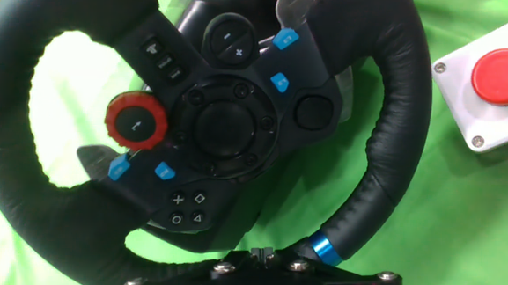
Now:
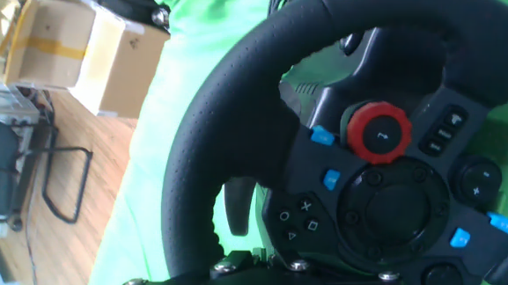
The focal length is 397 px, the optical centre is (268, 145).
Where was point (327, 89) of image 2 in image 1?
[200, 2]
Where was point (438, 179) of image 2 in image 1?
[268, 105]
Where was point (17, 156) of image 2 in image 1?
out of view
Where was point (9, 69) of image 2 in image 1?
out of view
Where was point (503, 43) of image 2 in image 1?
out of view
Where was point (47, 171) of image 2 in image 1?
out of view
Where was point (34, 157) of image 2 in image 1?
out of view
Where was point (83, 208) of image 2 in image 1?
out of view
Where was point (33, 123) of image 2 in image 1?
out of view
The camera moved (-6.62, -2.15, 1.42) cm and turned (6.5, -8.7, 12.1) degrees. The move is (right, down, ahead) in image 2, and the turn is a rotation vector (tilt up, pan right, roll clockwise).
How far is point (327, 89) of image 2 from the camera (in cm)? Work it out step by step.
Same point in image 1: (200, 2)
Lens distortion: small
Corrected for the turn = (200, 2) rotated by (-6.5, 8.7, -12.1) degrees = (239, 63)
Disparity in x = 239 - 327 = -88 px
Pixels from centre = 239 - 268 = -29 px
Depth = (focal length × move right - pixels from centre × move ahead) / disparity = (397 × (-6.62) - (-29) × 1.42) / (-88) = (-2628.14 - (-41.18)) / (-88) = -2586.96 / (-88) = 29.4 cm
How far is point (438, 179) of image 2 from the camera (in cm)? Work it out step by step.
Same point in image 1: (268, 105)
Lens distortion: small
Corrected for the turn = (268, 105) rotated by (-6.5, 8.7, -12.1) degrees = (324, 144)
Disparity in x = 324 - 438 = -114 px
Pixels from centre = 324 - 268 = 56 px
Depth = (focal length × move right - pixels from centre × move ahead) / disparity = (397 × (-6.62) - 56 × 1.42) / (-114) = (-2628.14 - 79.52) / (-114) = -2707.66 / (-114) = 23.8 cm
